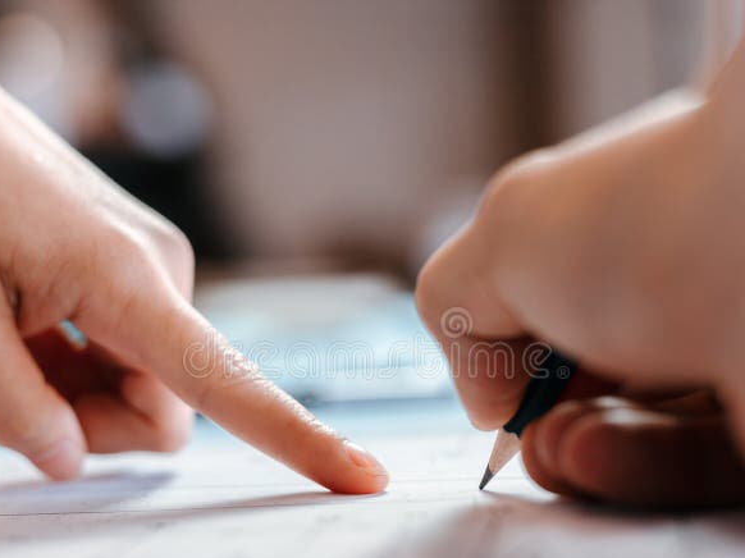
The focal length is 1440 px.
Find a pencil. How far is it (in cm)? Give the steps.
Position in the image: (530, 411)
Opposite edges: (480, 490), (565, 357)
Size in pixels = sqrt((565 - 480)^2 + (490 - 357)^2) = 158 px
Real size: about 3.0 cm
Depth = focal length * real size / size in pixels = 1440 * 3.0 / 158 = 27.3 cm
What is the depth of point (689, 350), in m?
0.225
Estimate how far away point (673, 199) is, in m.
0.225
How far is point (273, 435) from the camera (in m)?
0.313
